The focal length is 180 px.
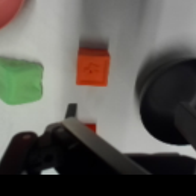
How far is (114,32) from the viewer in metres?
0.334

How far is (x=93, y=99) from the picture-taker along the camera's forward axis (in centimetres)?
39.5

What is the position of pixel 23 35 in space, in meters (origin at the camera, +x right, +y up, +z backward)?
(-0.138, 0.116, -0.326)

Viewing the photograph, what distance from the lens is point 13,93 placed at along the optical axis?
0.324 metres

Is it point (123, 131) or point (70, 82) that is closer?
point (70, 82)

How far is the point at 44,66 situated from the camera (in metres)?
0.355

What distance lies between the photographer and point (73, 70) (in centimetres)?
36.3

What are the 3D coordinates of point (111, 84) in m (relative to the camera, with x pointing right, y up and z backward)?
(0.028, 0.029, -0.381)

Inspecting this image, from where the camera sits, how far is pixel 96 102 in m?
0.398

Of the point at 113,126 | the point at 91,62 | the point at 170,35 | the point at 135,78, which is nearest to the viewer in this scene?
the point at 91,62

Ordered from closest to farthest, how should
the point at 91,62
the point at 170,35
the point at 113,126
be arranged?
the point at 91,62 → the point at 170,35 → the point at 113,126

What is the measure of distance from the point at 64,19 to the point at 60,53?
0.065 metres

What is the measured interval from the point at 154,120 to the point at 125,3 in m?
0.236

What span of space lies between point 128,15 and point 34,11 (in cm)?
16.8

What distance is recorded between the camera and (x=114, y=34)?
0.335 m

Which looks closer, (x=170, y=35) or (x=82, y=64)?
(x=82, y=64)

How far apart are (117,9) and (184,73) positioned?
183 mm

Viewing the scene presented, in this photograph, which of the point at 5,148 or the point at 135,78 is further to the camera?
the point at 5,148

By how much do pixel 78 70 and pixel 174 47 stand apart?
19.2cm

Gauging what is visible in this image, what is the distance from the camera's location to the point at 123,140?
0.447m

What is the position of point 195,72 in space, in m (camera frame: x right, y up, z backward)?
(0.191, 0.052, -0.367)

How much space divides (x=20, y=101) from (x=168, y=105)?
0.300 meters

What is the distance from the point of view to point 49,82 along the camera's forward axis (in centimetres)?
37.2
